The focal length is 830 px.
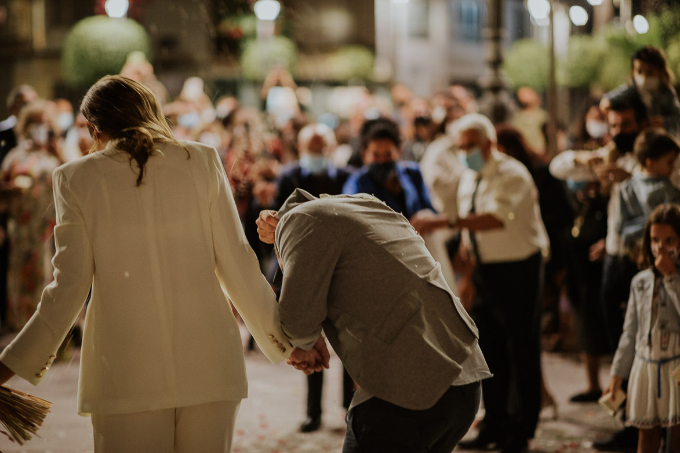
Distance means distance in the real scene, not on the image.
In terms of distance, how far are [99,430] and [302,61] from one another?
31.0 meters

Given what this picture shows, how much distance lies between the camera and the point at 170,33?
3162 cm

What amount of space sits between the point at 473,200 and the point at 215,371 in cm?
309

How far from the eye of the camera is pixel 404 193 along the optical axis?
5.76 m

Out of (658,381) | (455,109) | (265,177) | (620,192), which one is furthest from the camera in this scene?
(455,109)

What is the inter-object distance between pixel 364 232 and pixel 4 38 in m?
32.1

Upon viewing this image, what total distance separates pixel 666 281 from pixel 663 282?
28mm

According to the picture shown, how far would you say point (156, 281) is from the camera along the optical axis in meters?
2.69

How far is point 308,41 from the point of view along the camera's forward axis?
33219 mm

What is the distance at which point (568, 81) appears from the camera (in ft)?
50.4

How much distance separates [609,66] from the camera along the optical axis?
12.2 meters

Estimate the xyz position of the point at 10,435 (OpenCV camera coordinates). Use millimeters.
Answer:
(-1296, 822, 3248)

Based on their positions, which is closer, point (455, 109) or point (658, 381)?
point (658, 381)

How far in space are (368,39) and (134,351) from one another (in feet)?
100

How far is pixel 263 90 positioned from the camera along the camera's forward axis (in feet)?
48.0

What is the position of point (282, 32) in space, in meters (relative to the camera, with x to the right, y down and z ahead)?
(-2.09, -7.00, 29.70)

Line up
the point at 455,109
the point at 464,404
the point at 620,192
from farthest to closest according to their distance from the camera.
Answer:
the point at 455,109 > the point at 620,192 > the point at 464,404

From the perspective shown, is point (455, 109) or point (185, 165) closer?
point (185, 165)

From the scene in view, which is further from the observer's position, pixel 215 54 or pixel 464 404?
pixel 215 54

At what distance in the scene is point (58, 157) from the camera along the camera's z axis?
823cm

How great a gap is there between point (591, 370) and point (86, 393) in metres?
4.58

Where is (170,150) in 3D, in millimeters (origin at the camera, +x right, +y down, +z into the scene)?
(-568, -253, 2762)

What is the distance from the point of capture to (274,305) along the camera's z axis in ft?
9.38
